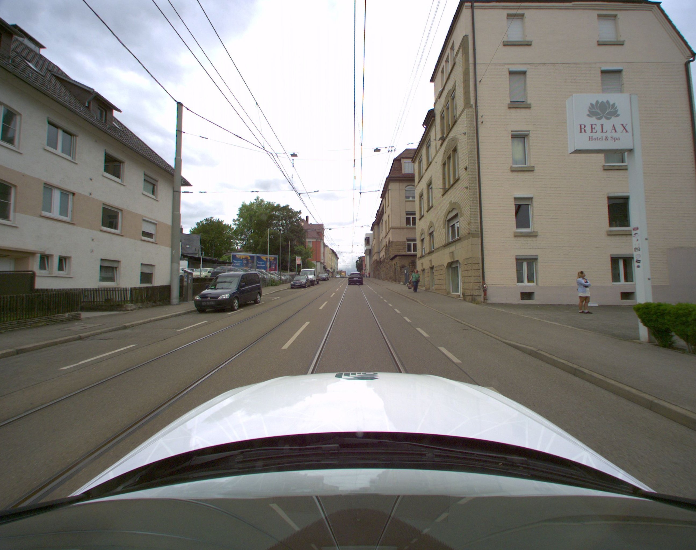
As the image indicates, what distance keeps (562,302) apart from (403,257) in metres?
21.1

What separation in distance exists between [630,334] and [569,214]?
9050 mm

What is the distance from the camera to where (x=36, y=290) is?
8456 millimetres

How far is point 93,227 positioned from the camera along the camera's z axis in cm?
1326

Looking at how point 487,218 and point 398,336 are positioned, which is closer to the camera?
point 398,336

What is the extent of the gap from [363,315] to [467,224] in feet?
24.3

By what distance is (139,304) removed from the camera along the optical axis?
36.7 feet

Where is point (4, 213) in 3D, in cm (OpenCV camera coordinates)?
(-1428, -244, 1068)

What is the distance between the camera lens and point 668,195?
12812mm

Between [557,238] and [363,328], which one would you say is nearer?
[363,328]

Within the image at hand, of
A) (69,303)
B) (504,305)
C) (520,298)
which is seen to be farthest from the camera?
(520,298)

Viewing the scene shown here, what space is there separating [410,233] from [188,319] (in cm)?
3338

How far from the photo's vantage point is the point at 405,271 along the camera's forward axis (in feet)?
98.3

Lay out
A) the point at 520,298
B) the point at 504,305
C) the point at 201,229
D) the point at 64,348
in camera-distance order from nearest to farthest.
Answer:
the point at 64,348, the point at 504,305, the point at 520,298, the point at 201,229

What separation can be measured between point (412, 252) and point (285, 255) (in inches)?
921

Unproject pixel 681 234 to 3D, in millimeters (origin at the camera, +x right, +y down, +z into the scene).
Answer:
(16034, -1857, 12726)

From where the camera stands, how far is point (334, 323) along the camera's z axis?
26.3ft

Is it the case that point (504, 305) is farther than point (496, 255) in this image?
No

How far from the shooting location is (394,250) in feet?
126

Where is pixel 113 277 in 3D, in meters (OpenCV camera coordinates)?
(-13.35, 0.21, 14.56)

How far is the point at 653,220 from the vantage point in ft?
41.8

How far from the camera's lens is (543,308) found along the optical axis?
426 inches

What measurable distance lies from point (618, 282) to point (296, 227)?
46702mm
